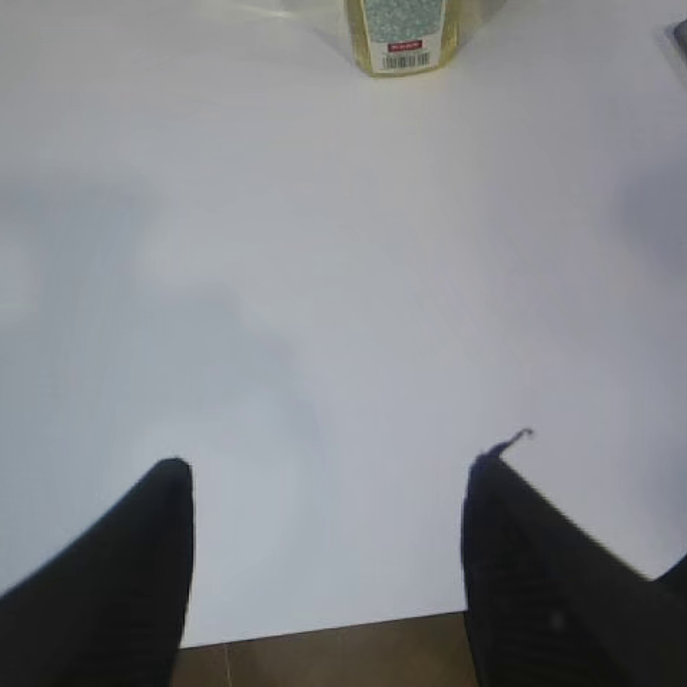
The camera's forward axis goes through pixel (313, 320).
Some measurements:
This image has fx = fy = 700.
Quick one: the yellow bottle relative to the gripper fingertips, in m, axes x right, y down, z forward?
Answer:
(0.043, -0.179, 0.246)
